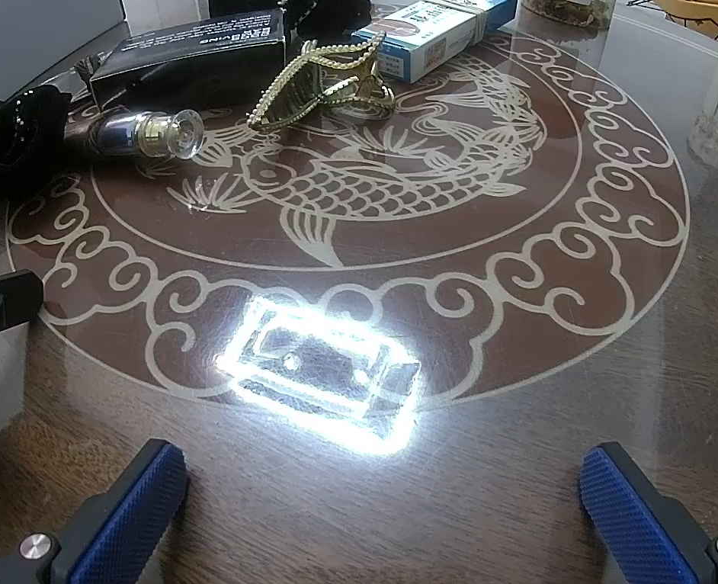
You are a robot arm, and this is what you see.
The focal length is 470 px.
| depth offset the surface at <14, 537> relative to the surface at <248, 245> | -6.6 centimeters |
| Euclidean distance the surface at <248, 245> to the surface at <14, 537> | 12.8 centimeters |
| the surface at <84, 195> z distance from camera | 19.2 centimeters |
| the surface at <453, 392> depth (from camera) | 12.6 centimeters |
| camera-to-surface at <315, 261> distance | 15.8 centimeters |
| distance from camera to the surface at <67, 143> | 20.1 centimeters |
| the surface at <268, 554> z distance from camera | 10.1 centimeters |
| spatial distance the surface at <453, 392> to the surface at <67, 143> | 21.9 centimeters |
